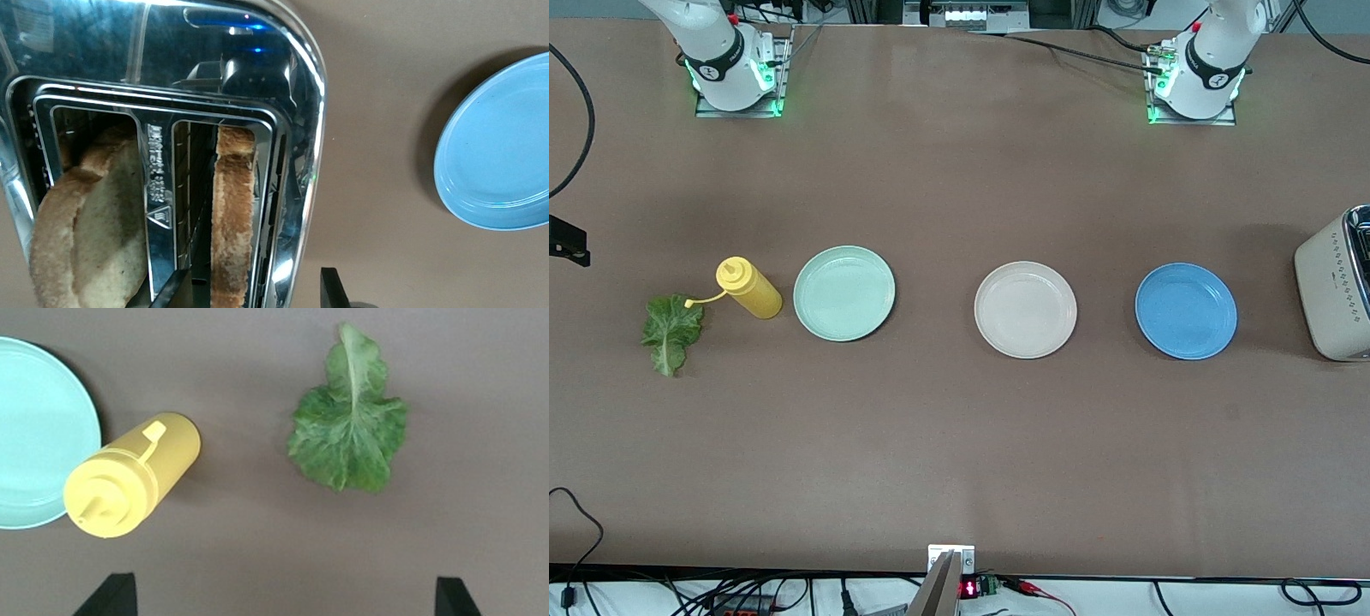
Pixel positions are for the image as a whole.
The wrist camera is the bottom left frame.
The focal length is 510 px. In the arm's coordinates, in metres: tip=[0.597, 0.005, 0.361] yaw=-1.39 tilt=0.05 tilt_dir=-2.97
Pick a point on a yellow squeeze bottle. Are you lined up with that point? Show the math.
Yellow squeeze bottle: at (129, 477)
Spot straight below the gripper: (310, 406)
Offset right in the image ≈ -0.128 m
Offset up in the image ≈ -0.023 m
Image right, in the arm's axes = (cos(yaw), sin(yaw)) = (cos(-1.39), sin(-1.39)) = (0.180, -0.984)
Image up, in the arm's axes = (-sin(yaw), cos(yaw)) = (0.984, 0.180)
Move = offset right × image right + offset up × image up = -0.128 × (0.180, -0.984) + (-0.023) × (0.984, 0.180) = (-0.046, 0.122) m
Target = tip + move = (0.597, 0.005) + (-0.046, 0.122) = (0.551, 0.127) m
Length of the move = √((-0.046)² + 0.122²) = 0.130 m
Lined up (within 0.02 m)? 0.130 ≥ 0.02, so no
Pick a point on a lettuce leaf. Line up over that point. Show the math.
Lettuce leaf: at (348, 426)
Spot straight below the gripper: (310, 406)
Offset right in the image ≈ 0.037 m
Offset up in the image ≈ -0.019 m
Image right, in the arm's axes = (cos(yaw), sin(yaw)) = (cos(-1.39), sin(-1.39)) = (0.180, -0.984)
Image up, in the arm's axes = (-sin(yaw), cos(yaw)) = (0.984, 0.180)
Move = offset right × image right + offset up × image up = 0.037 × (0.180, -0.984) + (-0.019) × (0.984, 0.180) = (-0.012, -0.040) m
Target = tip + move = (0.597, 0.005) + (-0.012, -0.040) = (0.585, -0.035) m
Length of the move = √((-0.012)² + (-0.040)²) = 0.042 m
Already lined up (within 0.02 m)? 0.042 ≥ 0.02, so no
